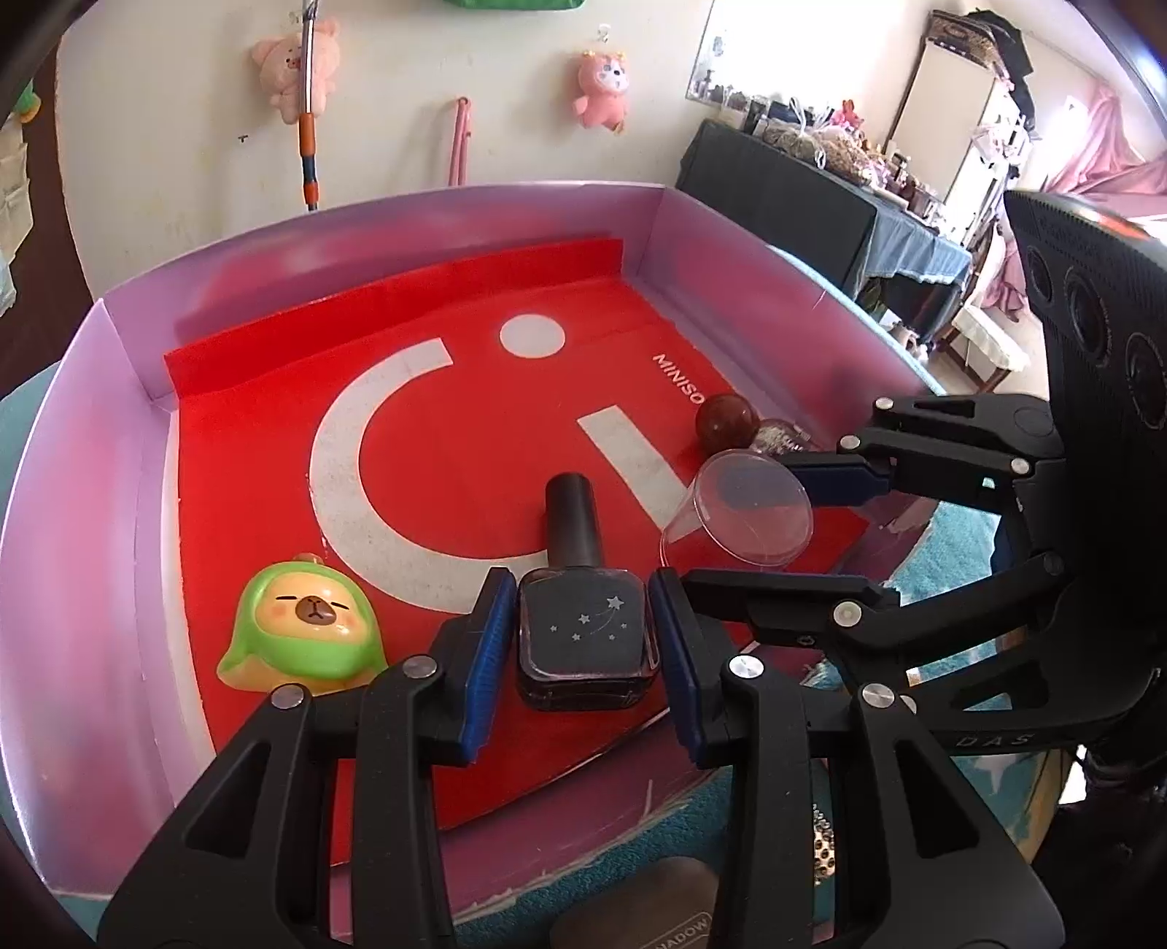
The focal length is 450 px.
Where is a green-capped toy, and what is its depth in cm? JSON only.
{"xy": [305, 624], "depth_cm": 8.6}
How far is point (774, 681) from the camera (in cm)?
7.0
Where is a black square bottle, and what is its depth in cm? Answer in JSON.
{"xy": [585, 627], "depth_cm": 10.2}
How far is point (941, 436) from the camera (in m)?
0.122
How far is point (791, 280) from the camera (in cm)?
18.7
